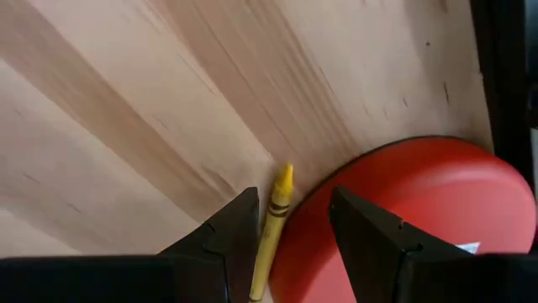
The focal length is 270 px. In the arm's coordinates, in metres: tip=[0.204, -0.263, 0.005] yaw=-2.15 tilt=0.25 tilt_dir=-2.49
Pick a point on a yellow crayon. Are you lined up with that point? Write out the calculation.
Yellow crayon: pixel (281, 197)
Spot straight below the gripper: (290, 178)
Gap right in the picture ~ -0.005 m
Gap up in the picture ~ -0.008 m
Picture right, in the arm's axes = (cos(yaw), sin(yaw)) = (cos(-2.15), sin(-2.15)) = (-0.547, -0.837)
Picture up, in the arm's axes = (-sin(yaw), cos(yaw)) = (0.837, -0.547)
Move = gap right * picture right + gap up * picture up = -0.005 * (-0.547, -0.837) + (-0.008) * (0.837, -0.547) = (-0.004, 0.009) m
New position = tip + move = (0.204, -0.263) + (-0.004, 0.009) = (0.200, -0.254) m
Distance to move = sqrt((-0.004)**2 + 0.009**2) = 0.010 m
Lined up (within 0.02 m)? 0.010 < 0.02, so yes
